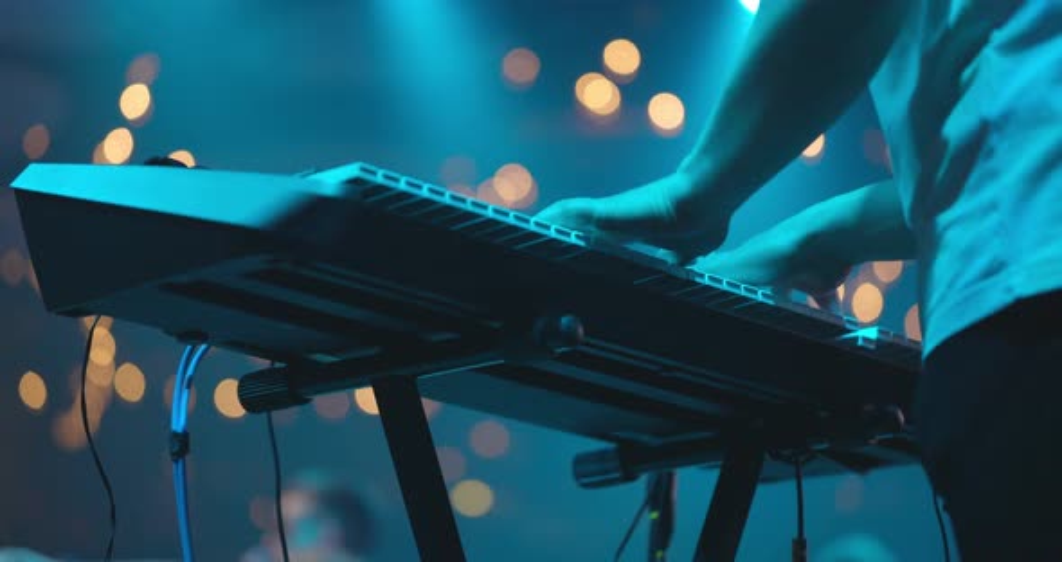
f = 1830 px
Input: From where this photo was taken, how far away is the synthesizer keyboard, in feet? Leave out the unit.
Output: 5.0
